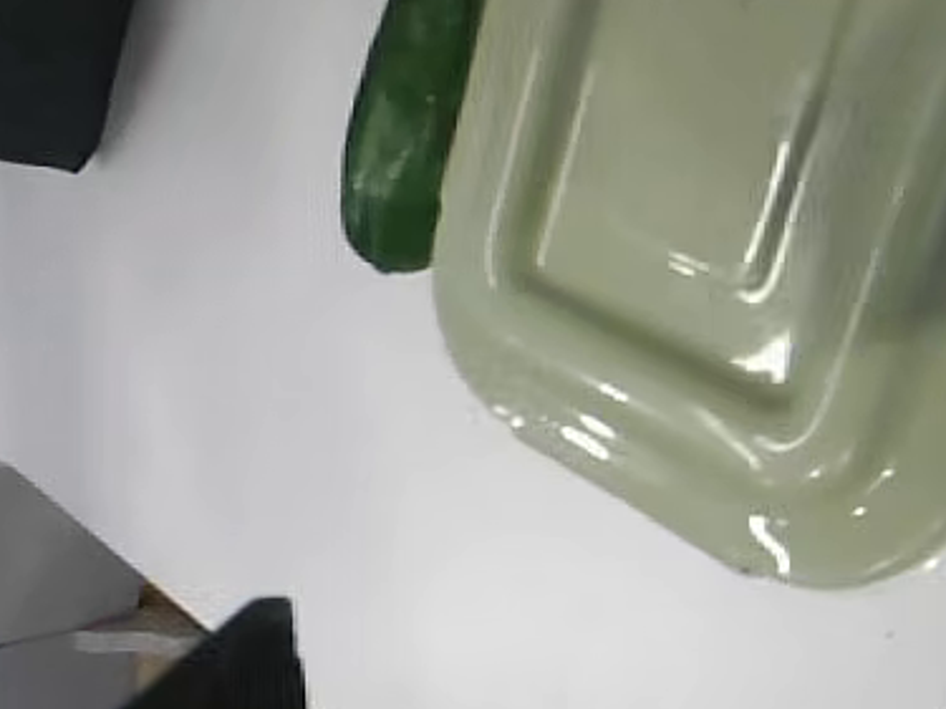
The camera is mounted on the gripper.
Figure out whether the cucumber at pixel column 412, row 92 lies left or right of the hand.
left

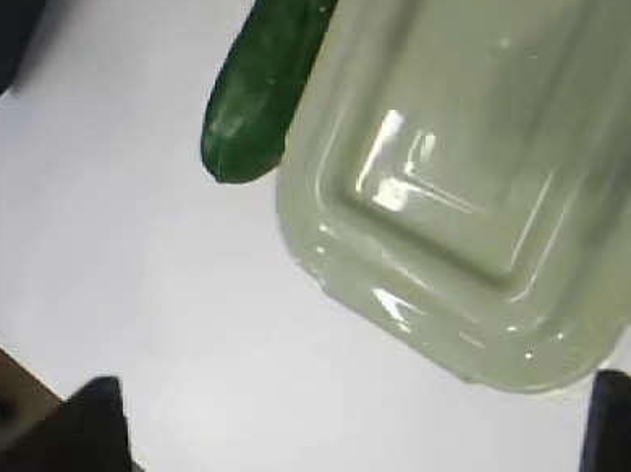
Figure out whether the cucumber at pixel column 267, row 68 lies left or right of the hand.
left

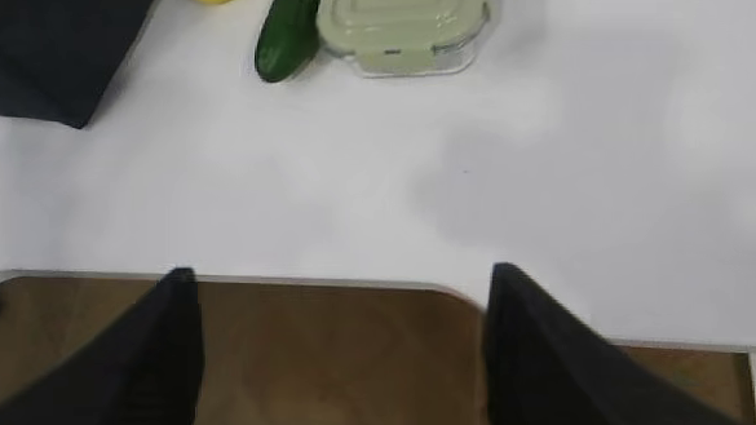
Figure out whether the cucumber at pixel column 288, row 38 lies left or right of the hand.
left

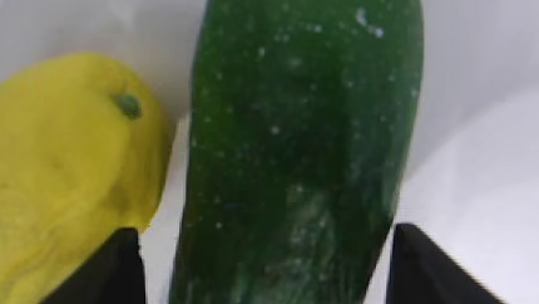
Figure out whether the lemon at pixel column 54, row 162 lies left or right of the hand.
left

